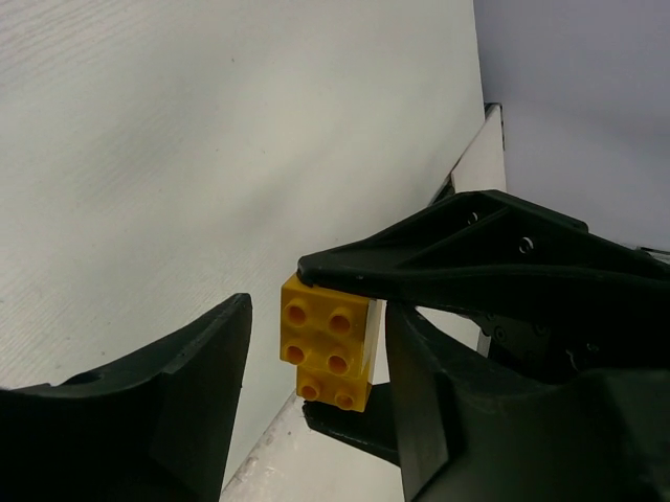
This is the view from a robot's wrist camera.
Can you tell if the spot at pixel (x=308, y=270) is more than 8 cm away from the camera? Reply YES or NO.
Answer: YES
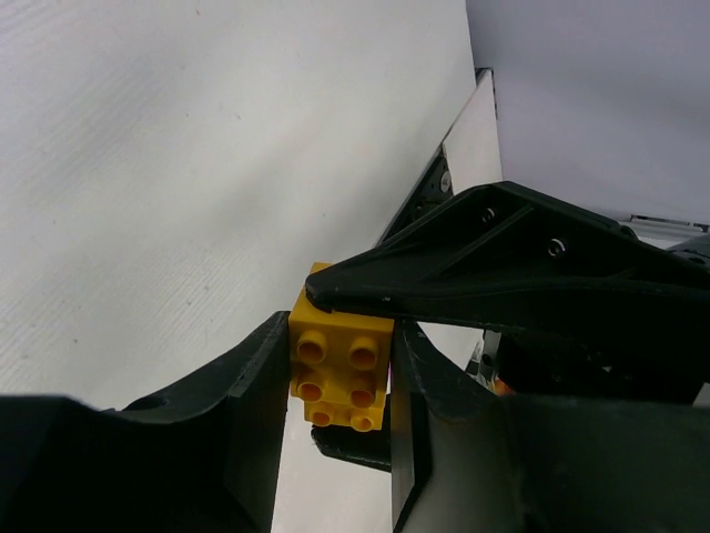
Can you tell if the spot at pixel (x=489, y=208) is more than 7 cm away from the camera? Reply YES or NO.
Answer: YES
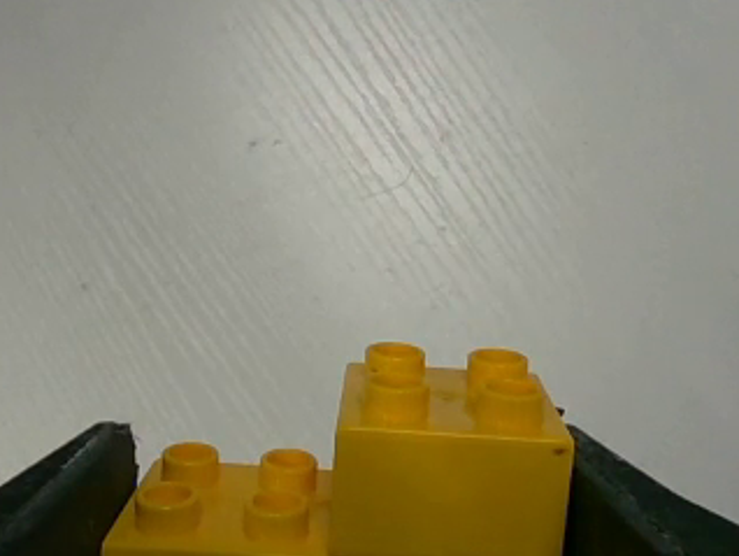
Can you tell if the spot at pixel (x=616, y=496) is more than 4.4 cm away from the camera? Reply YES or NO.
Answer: YES
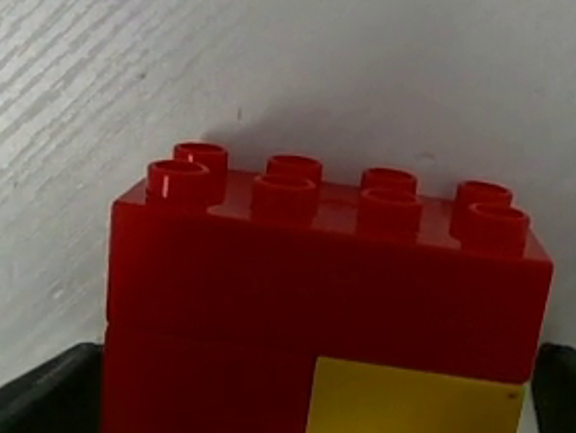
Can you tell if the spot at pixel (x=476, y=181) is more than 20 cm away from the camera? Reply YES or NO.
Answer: NO
